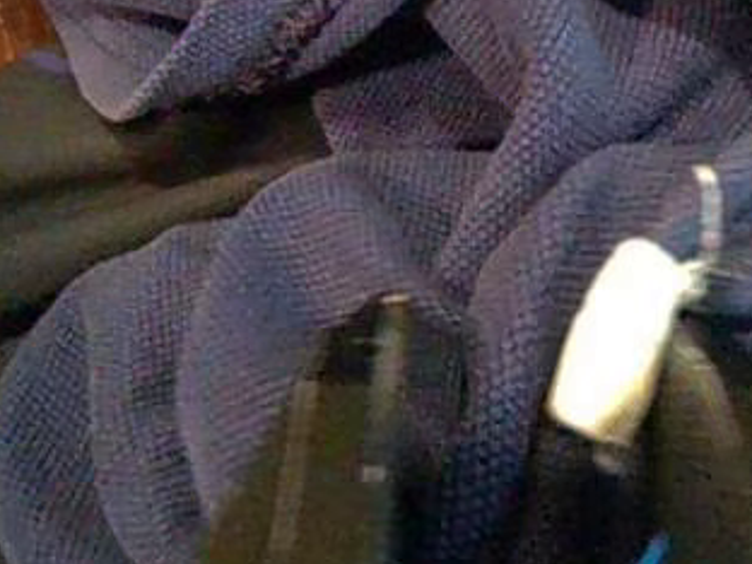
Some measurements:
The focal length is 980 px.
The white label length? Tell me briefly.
Maybe 2 centimetres.

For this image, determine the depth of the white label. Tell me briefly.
It's roughly 9 centimetres from the lens.

